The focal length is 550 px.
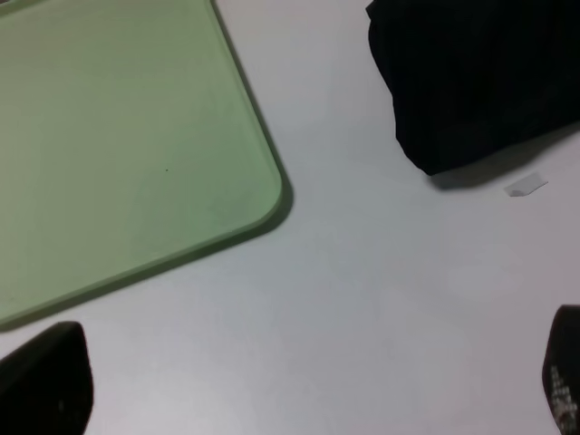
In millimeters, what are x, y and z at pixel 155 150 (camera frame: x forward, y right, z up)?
(444, -107, 51)

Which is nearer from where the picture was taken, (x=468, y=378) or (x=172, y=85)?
(x=468, y=378)

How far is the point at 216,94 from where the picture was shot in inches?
18.18

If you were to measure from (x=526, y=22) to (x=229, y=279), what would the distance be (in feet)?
0.909

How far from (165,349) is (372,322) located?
0.452 ft

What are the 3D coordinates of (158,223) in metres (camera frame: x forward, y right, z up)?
(0.411, -0.097, -0.007)

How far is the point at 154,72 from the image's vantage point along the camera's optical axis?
0.486 metres

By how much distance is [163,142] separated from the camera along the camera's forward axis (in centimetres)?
44.7

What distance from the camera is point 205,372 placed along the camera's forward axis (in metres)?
0.354

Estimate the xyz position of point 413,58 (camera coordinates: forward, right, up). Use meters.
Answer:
(0.382, 0.086, 0.107)

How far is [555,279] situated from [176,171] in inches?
10.91

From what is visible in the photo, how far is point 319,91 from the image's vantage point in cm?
45.3

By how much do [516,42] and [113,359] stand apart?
35.4 centimetres

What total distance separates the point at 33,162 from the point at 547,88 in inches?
15.90

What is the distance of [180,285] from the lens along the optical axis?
388mm

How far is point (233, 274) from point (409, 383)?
0.449 ft

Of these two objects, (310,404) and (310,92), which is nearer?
(310,404)

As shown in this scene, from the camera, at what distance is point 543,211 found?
1.213 ft

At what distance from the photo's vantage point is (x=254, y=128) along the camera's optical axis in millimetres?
435

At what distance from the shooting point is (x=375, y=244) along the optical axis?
378 mm

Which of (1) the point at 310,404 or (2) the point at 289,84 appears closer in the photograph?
(1) the point at 310,404
